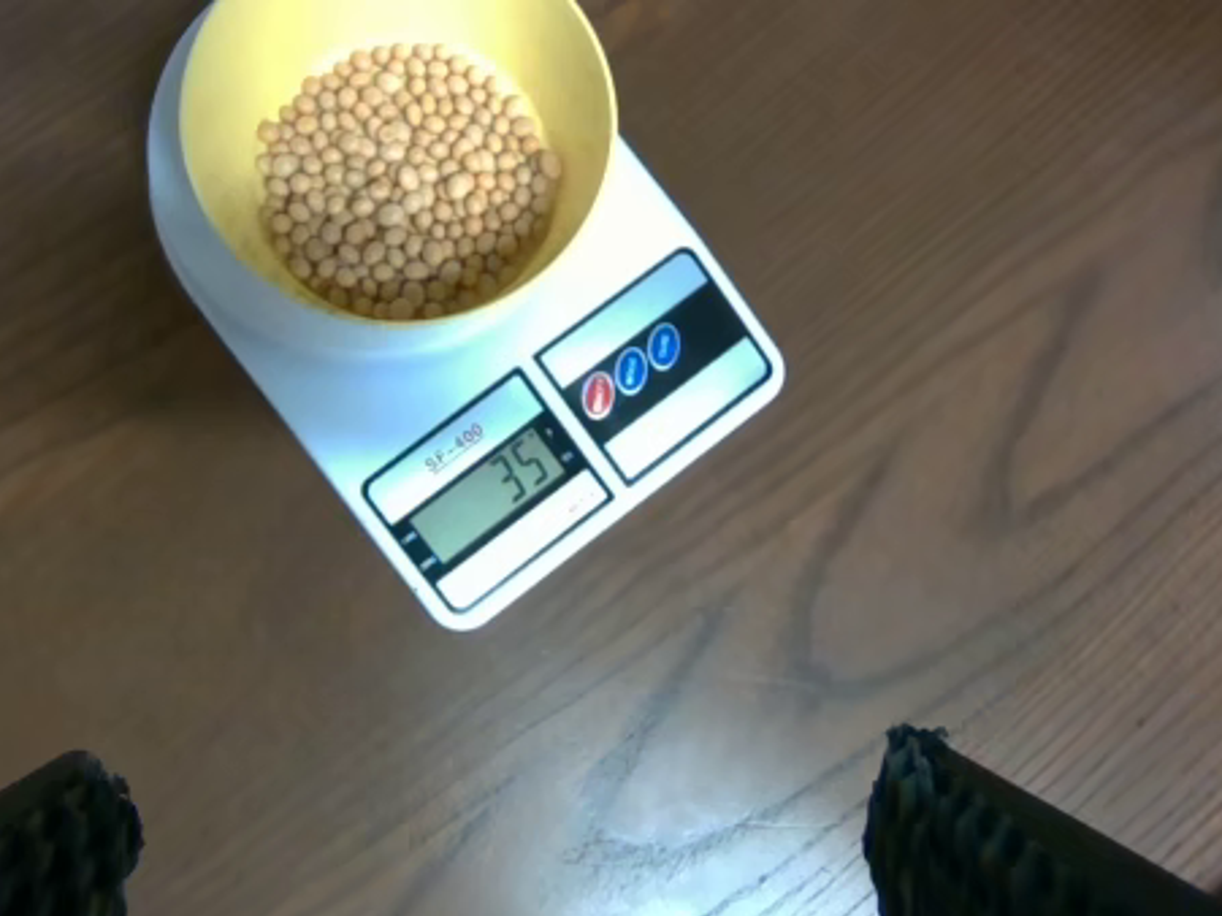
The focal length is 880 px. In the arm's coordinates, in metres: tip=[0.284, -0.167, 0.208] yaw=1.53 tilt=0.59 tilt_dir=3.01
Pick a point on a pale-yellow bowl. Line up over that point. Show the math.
Pale-yellow bowl: at (269, 42)
Where the gripper would land: (463, 665)
Offset right in the image ≈ -0.062 m
Offset up in the image ≈ 0.186 m
Image right, in the arm's axes = (cos(yaw), sin(yaw)) = (cos(1.53), sin(1.53)) = (0.041, 0.999)
Image up, in the arm's axes = (-sin(yaw), cos(yaw)) = (-0.999, 0.041)
Move = offset right · image right + offset up · image up = -0.062 · (0.041, 0.999) + 0.186 · (-0.999, 0.041) = (-0.188, -0.054) m
Goal = tip + move = (0.284, -0.167) + (-0.188, -0.054) = (0.096, -0.221) m
Distance to move = √((-0.188)² + (-0.054)²) = 0.196 m
Already lined up (within 0.02 m)? 0.196 ≥ 0.02, so no
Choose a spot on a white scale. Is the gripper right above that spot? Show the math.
White scale: at (491, 437)
Where the gripper would land: (463, 665)
Offset right in the image ≈ 0.008 m
Offset up in the image ≈ 0.077 m
Image right, in the arm's axes = (cos(yaw), sin(yaw)) = (cos(1.53), sin(1.53)) = (0.041, 0.999)
Image up, in the arm's axes = (-sin(yaw), cos(yaw)) = (-0.999, 0.041)
Move = offset right · image right + offset up · image up = 0.008 · (0.041, 0.999) + 0.077 · (-0.999, 0.041) = (-0.077, 0.011) m
Goal = tip + move = (0.284, -0.167) + (-0.077, 0.011) = (0.207, -0.156) m
Distance to move = √((-0.077)² + 0.011²) = 0.078 m
Lined up (within 0.02 m)? 0.078 ≥ 0.02, so no
